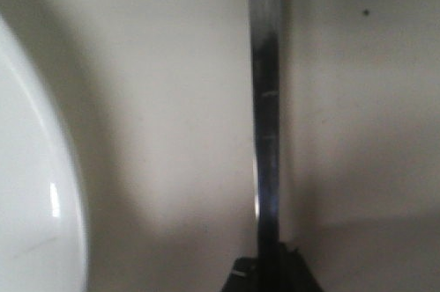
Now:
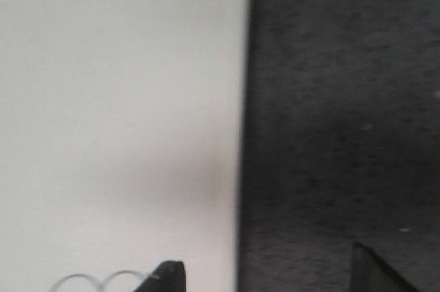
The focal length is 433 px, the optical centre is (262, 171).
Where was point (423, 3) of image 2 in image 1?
out of view
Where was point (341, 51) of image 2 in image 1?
out of view
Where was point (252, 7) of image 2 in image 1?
out of view
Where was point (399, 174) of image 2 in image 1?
out of view
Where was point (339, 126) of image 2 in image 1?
out of view
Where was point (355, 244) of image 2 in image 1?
out of view
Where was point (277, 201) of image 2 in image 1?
out of view
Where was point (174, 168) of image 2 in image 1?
out of view
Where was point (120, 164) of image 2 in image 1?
out of view
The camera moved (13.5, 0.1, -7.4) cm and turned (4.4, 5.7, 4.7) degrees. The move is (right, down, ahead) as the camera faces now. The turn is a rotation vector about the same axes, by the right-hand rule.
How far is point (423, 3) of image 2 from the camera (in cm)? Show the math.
Same point in image 1: out of view, so can't triangulate
Estimated depth ≈ 20.3 cm
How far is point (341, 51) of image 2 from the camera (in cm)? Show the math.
Same point in image 1: out of view, so can't triangulate
Estimated depth ≈ 20.2 cm
